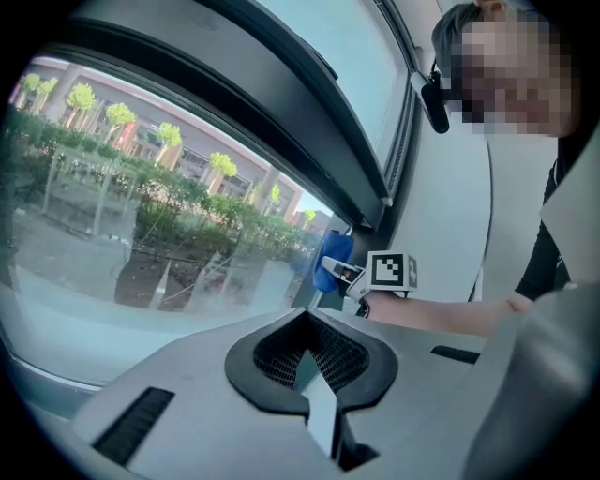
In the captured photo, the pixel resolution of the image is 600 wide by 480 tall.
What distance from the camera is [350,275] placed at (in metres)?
0.253

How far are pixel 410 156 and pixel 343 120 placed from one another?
1.119 feet

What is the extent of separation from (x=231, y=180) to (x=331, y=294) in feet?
1.287

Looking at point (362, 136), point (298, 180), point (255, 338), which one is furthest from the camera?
point (298, 180)

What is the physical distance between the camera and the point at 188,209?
0.195m

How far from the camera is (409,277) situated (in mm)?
176

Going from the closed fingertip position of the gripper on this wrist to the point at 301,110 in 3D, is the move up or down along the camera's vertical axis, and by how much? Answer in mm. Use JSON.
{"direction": "up", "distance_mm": 199}

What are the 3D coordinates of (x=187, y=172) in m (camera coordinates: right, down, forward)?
(-0.176, -0.100, 0.168)

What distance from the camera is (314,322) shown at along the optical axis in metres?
0.093

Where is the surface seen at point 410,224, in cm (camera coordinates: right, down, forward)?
(29.7, -3.7, 34.0)

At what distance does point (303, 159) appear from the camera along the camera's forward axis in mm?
204

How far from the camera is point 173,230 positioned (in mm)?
189

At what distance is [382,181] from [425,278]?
26.3 centimetres

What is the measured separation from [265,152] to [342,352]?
0.243 m

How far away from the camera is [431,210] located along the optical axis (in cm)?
30.6

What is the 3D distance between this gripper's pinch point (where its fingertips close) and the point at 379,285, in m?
0.139

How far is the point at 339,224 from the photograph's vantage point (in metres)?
0.420

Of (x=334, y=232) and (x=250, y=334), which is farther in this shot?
(x=334, y=232)

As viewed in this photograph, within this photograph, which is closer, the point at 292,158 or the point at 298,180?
the point at 292,158

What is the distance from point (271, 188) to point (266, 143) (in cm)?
10.6

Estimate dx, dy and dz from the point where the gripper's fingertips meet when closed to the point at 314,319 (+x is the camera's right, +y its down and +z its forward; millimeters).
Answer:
(0, 5, -17)

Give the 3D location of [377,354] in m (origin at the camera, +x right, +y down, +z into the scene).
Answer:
(0.033, 0.052, 0.048)

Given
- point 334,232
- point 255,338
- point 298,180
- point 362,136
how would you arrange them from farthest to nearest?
point 334,232
point 298,180
point 362,136
point 255,338

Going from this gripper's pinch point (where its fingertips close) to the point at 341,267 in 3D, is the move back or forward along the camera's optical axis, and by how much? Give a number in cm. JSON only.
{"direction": "forward", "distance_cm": 16.0}

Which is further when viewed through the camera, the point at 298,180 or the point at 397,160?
the point at 397,160

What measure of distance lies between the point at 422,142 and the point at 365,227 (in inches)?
14.44

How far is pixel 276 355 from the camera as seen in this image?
6.9 cm
